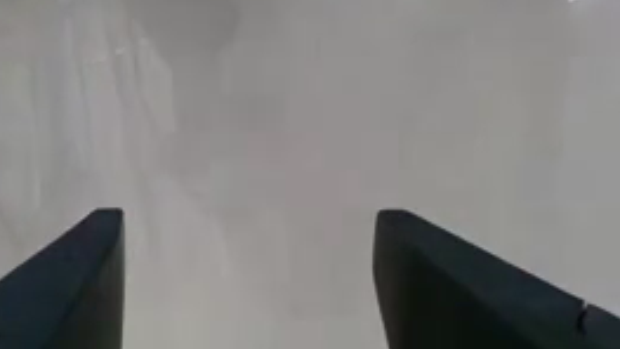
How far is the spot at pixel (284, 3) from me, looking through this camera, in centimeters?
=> 53 centimeters
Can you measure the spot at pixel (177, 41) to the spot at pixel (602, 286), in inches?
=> 12 inches
